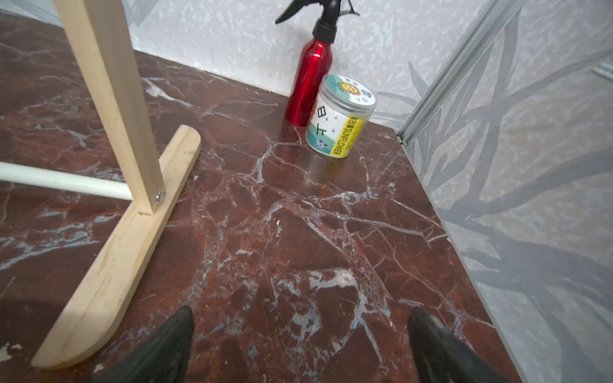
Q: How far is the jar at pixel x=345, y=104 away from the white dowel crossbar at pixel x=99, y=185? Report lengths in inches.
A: 10.6 in.
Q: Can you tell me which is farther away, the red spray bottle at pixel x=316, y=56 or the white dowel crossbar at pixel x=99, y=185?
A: The red spray bottle.
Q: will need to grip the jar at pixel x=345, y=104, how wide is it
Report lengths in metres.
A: 0.076 m.
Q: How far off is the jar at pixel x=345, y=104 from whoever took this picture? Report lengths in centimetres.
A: 28.0 cm.
